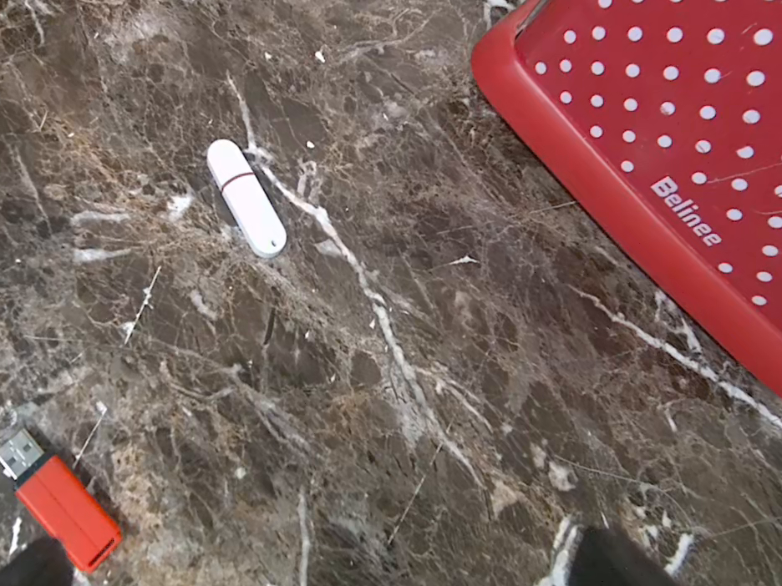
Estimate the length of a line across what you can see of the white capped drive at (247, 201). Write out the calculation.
Actual size ≈ 6.1 cm
Edges: (214, 141), (277, 255)
Size in pixels = sqrt((277 - 214)^2 + (255 - 141)^2) = 130 px
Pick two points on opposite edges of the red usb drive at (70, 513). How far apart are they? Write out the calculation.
Actual size ≈ 5.4 cm
Edges: (6, 439), (107, 557)
Size in pixels = sqrt((107 - 6)^2 + (557 - 439)^2) = 155 px
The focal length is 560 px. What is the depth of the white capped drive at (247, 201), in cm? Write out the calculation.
Distance from the camera = focal length * actual size / size in pixels = 560 * 6.1 / 130 = 26.3 cm
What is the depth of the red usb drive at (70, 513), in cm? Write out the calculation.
Distance from the camera = focal length * actual size / size in pixels = 560 * 5.4 / 155 = 19.5 cm
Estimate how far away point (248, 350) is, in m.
0.251
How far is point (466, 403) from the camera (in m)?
0.276
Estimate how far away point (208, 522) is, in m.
0.222
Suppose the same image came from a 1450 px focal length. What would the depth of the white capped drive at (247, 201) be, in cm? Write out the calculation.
Distance from the camera = focal length * actual size / size in pixels = 1450 * 6.1 / 130 = 68.0 cm
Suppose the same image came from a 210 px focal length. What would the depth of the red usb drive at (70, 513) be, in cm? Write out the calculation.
Distance from the camera = focal length * actual size / size in pixels = 210 * 5.4 / 155 = 7.3 cm
